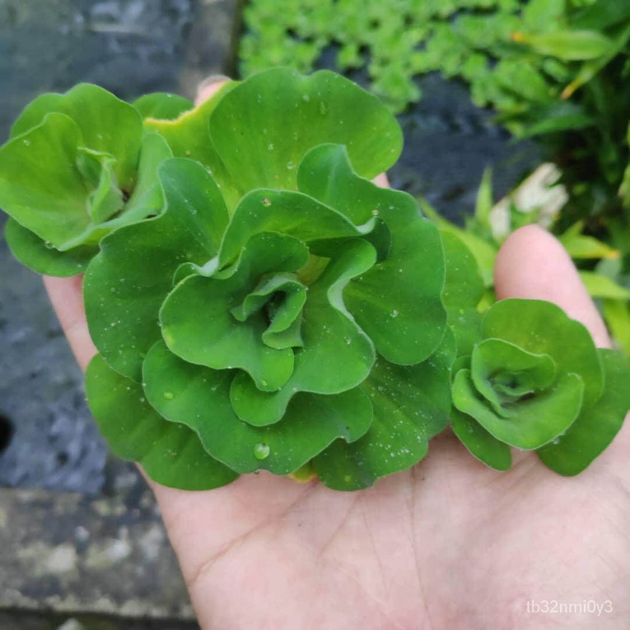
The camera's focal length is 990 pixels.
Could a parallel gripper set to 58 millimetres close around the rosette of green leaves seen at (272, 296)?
no
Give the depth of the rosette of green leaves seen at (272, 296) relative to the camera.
About 21.5 centimetres from the camera.
